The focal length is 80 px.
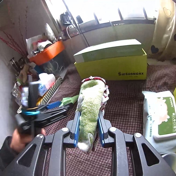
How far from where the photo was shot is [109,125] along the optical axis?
0.085 meters

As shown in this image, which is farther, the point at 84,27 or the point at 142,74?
the point at 84,27

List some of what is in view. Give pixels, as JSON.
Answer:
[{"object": "green cloth", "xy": [69, 101]}]

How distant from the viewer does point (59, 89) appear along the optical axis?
40.6cm

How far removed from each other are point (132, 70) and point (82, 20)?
1.442 feet

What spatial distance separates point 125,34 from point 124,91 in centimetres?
32.6

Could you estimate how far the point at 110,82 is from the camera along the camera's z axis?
1.011ft

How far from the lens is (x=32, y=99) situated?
15.1 cm

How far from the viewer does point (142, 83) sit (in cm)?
24.6

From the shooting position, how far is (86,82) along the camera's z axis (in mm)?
129

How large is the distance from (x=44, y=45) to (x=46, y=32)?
0.144 meters

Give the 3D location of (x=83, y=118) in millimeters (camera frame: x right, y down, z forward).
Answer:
(-6, 38, 99)

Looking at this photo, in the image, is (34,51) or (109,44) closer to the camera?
(109,44)

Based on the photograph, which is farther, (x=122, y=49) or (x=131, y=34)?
(x=131, y=34)

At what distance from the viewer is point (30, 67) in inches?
21.64

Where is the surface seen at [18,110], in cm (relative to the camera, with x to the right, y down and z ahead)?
(-46.8, 14.1, 40.3)

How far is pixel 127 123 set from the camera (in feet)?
0.593

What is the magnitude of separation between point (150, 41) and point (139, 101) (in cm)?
35.4
